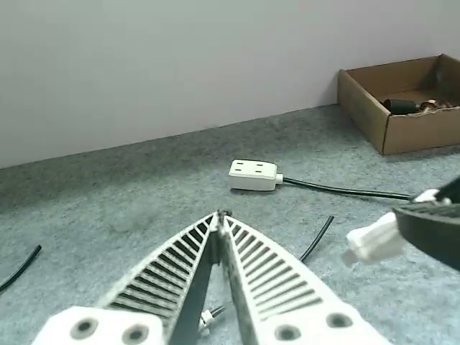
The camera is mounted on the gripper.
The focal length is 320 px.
- quick one: does the cardboard box at (419, 80) move right or left to get to the white plug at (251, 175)?
= left
- To get to the cardboard box at (419, 80), what vertical direction in the photo does the white plug need to move in?
= up
